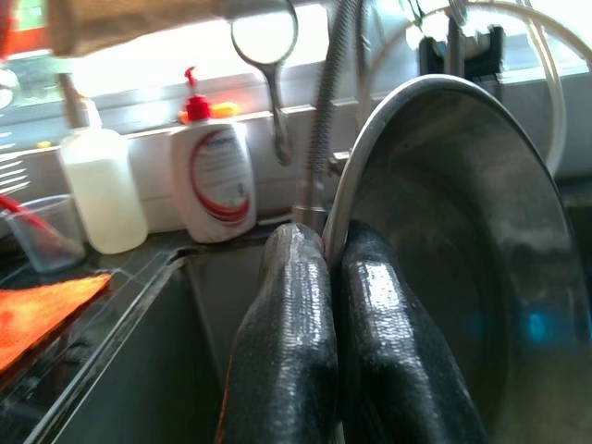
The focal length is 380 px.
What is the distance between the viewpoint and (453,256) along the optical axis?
0.565 feet

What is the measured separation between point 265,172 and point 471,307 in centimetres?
33.4

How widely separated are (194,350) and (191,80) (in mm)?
300

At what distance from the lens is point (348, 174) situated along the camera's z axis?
0.088m

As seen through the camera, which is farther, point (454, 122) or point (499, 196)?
point (499, 196)

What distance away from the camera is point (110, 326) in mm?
300

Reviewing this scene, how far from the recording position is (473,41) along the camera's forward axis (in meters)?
0.418

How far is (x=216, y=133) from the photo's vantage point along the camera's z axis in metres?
0.401

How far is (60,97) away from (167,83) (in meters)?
0.148

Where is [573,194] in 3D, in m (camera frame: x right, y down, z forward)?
(0.310, -0.030, 0.409)

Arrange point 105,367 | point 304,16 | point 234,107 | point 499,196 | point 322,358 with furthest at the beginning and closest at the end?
point 234,107
point 304,16
point 105,367
point 499,196
point 322,358

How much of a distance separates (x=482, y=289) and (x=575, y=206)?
0.306m

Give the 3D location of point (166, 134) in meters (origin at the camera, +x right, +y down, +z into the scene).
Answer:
(-0.166, -0.108, 0.454)

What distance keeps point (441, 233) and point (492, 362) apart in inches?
2.67

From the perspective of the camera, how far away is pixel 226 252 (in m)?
0.425

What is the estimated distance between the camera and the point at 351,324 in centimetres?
6.3

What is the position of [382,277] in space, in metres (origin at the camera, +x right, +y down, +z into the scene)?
(0.016, 0.011, 0.070)

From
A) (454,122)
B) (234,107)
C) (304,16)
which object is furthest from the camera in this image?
(234,107)

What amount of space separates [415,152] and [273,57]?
326mm

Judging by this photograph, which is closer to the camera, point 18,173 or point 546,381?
point 546,381

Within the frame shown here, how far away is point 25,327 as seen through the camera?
0.297 meters

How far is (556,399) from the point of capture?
0.531ft

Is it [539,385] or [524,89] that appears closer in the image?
[539,385]
